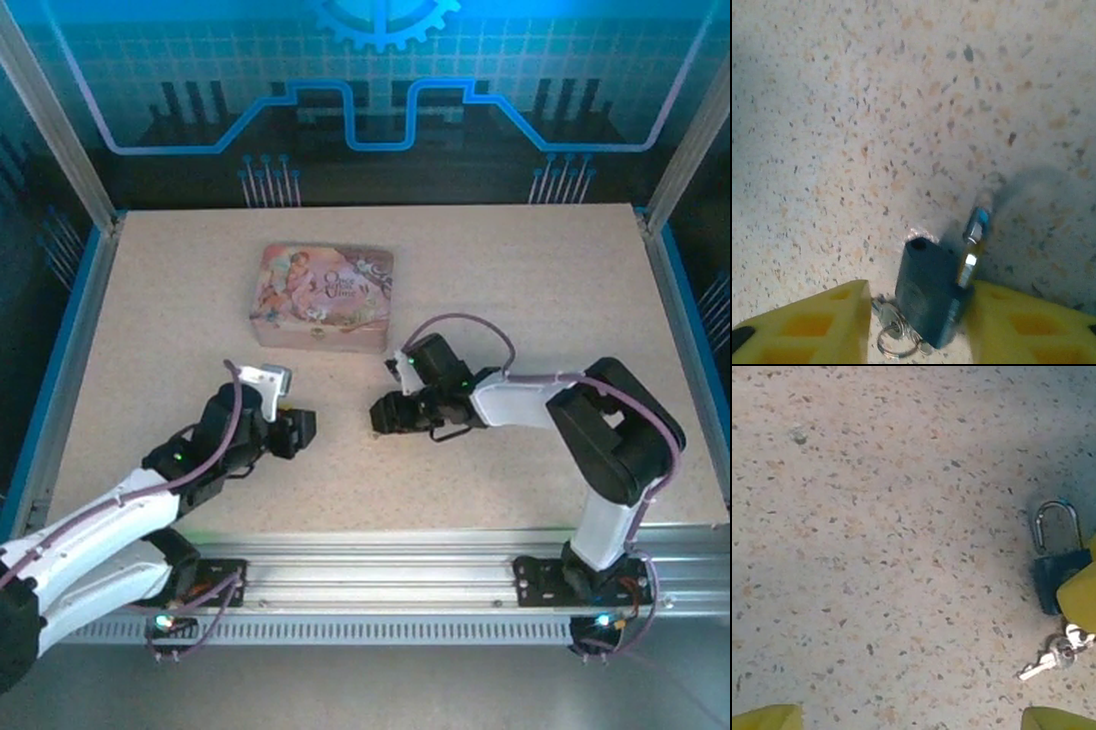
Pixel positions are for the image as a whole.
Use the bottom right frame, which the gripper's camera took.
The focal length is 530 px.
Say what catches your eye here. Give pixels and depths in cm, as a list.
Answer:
- padlock [1054,554]: 24.5 cm

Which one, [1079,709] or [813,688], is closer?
[813,688]

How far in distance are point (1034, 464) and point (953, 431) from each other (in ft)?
0.147

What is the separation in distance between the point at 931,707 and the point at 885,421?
0.414 ft

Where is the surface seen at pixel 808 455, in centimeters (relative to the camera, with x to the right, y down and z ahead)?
(-4.4, -3.9, 21.9)

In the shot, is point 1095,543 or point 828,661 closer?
point 828,661

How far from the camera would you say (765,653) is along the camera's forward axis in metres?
0.184

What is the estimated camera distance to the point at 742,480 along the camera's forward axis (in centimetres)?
20.5

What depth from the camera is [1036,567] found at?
0.776 feet

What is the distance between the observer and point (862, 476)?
22.5 cm

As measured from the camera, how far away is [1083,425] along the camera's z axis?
11.30 inches

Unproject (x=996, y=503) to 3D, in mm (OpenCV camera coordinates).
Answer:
(38, -21, 245)

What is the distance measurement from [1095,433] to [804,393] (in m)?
0.158

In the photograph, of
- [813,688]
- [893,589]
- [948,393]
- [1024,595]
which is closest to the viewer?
[813,688]

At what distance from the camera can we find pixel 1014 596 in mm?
229

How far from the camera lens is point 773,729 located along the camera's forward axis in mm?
79

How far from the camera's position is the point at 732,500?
200 mm

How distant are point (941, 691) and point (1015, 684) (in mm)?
33
